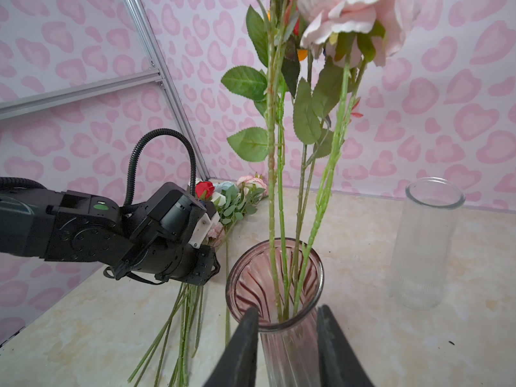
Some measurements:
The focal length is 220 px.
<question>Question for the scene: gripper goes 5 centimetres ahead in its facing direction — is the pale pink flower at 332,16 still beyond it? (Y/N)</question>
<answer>Y</answer>
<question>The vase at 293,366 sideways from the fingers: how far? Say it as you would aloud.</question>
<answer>one centimetre to the right</answer>
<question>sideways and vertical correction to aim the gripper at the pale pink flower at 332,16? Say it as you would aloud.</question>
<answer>three centimetres to the right, then twelve centimetres up</answer>
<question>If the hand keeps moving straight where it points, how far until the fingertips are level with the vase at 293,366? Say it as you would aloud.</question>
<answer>seven centimetres</answer>
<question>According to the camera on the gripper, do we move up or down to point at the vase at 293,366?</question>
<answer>down</answer>
